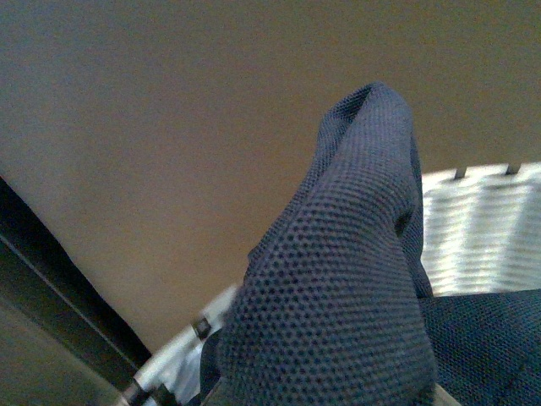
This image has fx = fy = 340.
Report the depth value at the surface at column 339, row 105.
~102 millimetres

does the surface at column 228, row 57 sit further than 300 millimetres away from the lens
No

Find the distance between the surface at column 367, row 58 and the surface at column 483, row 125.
~88 millimetres

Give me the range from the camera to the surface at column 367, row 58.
~167 millimetres

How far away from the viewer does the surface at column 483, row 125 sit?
~197 millimetres

